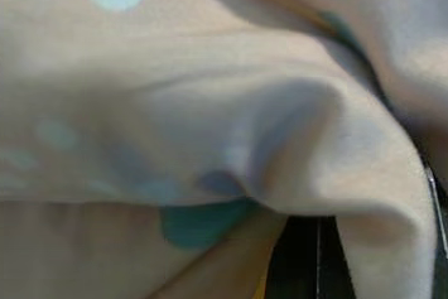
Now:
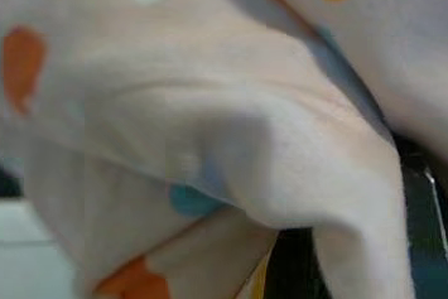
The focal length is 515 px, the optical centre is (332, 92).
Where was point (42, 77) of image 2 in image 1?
moved
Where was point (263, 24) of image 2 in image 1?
moved
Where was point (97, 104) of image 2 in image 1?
moved
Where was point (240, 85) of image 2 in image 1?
moved
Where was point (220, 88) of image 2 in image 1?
moved
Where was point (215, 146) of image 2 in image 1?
moved
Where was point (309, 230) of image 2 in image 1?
on the gripper
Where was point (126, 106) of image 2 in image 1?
moved
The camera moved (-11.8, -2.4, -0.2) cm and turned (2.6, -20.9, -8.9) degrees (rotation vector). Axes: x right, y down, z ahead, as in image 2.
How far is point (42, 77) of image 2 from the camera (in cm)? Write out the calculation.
In image 1: it moved, so can't triangulate
Depth ≈ 9.6 cm
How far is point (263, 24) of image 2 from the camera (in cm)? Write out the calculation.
In image 1: it moved, so can't triangulate
Depth ≈ 8.8 cm
